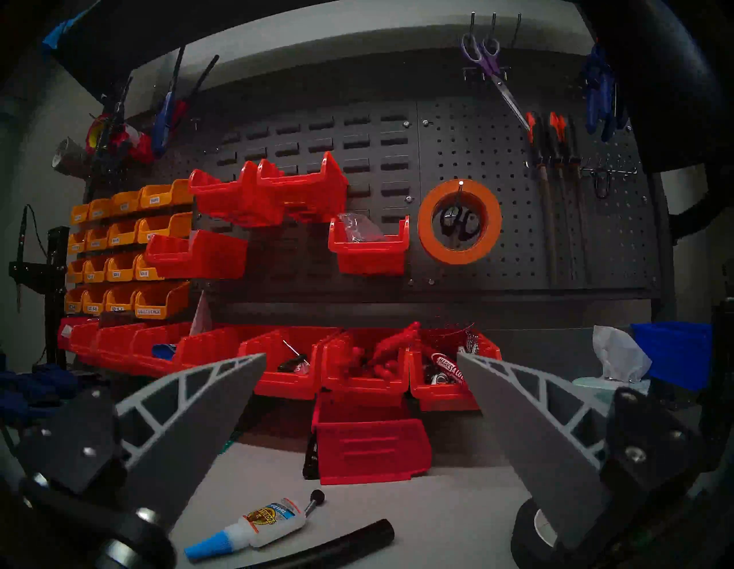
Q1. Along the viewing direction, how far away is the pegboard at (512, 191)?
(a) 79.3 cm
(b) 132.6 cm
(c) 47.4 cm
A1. (c) 47.4 cm

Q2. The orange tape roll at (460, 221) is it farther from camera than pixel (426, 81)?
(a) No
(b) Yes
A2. (a) No

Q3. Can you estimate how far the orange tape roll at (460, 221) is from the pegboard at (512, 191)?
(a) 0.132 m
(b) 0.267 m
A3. (a) 0.132 m

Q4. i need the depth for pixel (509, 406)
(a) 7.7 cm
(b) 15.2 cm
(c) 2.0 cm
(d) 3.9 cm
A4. (a) 7.7 cm

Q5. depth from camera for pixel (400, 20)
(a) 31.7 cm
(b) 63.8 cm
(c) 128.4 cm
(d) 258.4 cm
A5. (b) 63.8 cm

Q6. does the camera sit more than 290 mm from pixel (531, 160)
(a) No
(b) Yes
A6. (b) Yes

